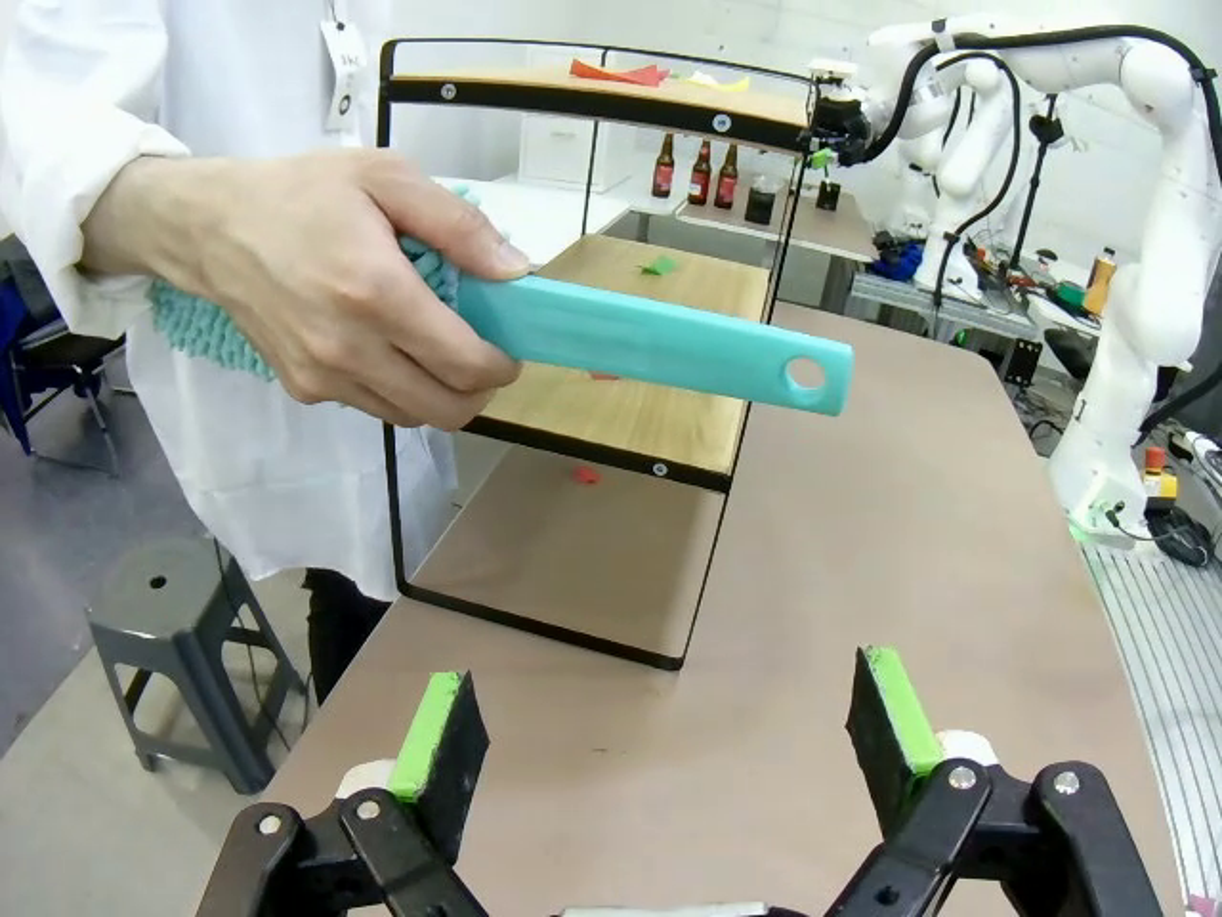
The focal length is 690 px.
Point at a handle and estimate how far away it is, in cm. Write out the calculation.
Location: (541, 319)
Edge pixels: (646, 382), (660, 303)
Span in the image = sqrt((660 - 646)^2 + (382 - 303)^2) = 80 px
Physical span: about 2.7 cm
Depth = focal length * physical span / span in the image = 690 * 2.7 / 80 = 23.3 cm
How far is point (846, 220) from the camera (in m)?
2.230
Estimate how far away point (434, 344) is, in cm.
21.0
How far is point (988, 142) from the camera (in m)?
1.694
